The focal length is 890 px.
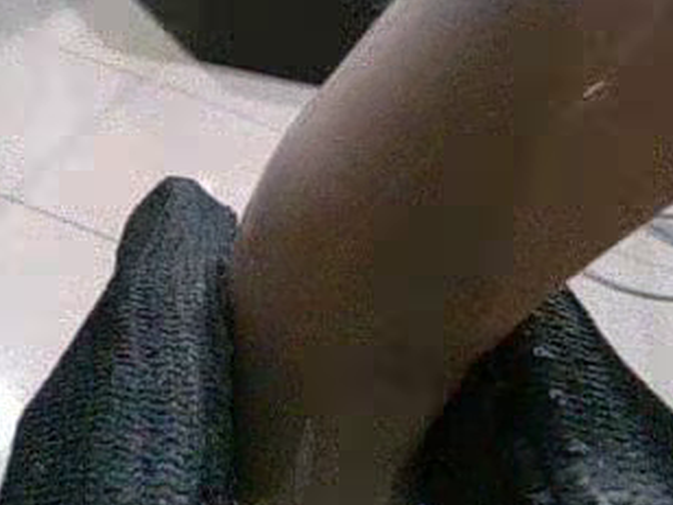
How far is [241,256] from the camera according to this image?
0.233 feet

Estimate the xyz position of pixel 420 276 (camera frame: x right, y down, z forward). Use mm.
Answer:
(6, 2, 62)

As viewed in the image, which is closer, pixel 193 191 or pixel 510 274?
pixel 510 274

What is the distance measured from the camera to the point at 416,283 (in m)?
0.06

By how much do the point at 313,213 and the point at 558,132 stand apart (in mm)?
18

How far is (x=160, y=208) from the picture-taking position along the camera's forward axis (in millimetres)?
82

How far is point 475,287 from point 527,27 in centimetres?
1.8

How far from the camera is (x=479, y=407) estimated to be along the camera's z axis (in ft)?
0.21

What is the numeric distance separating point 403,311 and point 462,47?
0.02 m

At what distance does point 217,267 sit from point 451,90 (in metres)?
0.03

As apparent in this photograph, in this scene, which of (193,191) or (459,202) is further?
(193,191)

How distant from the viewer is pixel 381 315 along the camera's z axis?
0.06 meters

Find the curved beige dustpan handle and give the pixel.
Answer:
(586, 38)

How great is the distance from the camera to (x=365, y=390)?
6.8 cm

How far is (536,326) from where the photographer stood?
0.218ft

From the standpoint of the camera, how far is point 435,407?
70 mm

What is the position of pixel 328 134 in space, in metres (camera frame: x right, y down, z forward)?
(-0.001, -0.009, 0.064)
